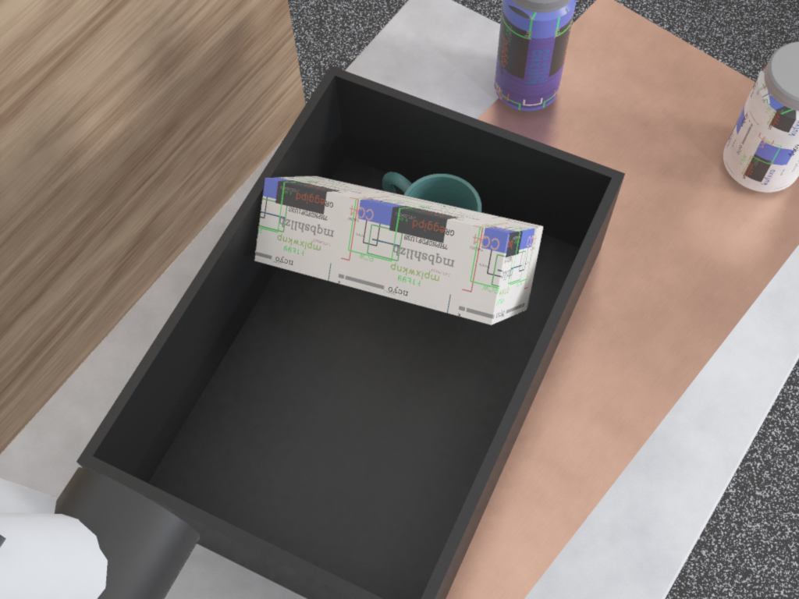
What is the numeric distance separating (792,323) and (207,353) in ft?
1.622

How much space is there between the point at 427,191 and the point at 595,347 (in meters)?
0.195

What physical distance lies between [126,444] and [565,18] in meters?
0.500

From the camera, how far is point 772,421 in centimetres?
159.8

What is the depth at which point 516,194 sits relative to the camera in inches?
33.27

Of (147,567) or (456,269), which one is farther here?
(456,269)

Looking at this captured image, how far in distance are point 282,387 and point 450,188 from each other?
22.0cm

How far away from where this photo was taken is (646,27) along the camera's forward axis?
0.988 metres

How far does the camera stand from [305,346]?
834mm

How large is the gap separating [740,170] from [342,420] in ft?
1.384

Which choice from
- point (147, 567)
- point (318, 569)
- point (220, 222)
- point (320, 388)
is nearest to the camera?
point (147, 567)

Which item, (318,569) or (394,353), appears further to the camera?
(394,353)

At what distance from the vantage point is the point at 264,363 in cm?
82.8

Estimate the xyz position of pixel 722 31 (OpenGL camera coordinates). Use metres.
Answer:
(0.651, 0.539, -1.969)

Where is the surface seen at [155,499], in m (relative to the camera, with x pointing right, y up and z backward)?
(-0.164, -0.134, -0.658)

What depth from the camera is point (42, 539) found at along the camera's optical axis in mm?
399

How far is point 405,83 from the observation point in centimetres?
96.4

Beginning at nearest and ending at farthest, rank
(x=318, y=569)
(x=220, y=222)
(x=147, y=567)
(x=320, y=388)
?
(x=147, y=567) → (x=318, y=569) → (x=320, y=388) → (x=220, y=222)

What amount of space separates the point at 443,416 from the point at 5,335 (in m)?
0.551

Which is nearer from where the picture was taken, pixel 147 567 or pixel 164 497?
pixel 147 567

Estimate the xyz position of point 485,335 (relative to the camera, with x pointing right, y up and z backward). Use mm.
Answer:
(74, -31, -835)

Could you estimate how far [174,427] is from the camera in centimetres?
78.9

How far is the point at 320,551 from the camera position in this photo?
756 mm
